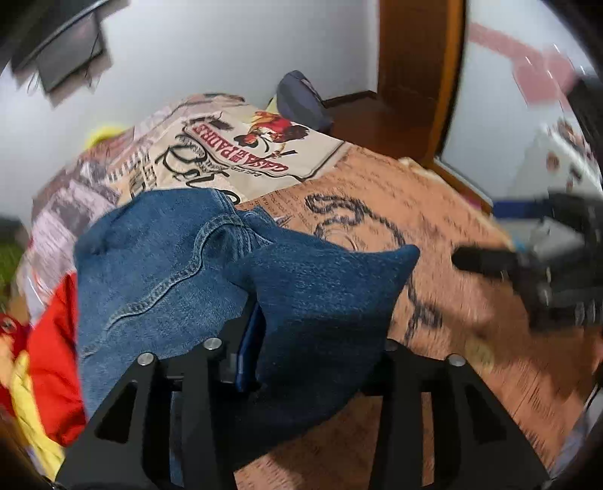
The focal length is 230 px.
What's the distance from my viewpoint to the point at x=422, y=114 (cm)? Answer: approx. 144.4 cm
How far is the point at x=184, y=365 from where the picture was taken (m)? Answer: approx. 0.063 m
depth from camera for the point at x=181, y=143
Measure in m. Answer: approx. 0.385 m
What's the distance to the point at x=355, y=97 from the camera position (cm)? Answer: approx. 172.4 cm
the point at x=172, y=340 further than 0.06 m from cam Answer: yes
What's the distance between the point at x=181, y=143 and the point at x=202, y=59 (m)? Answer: approx. 1.025 m
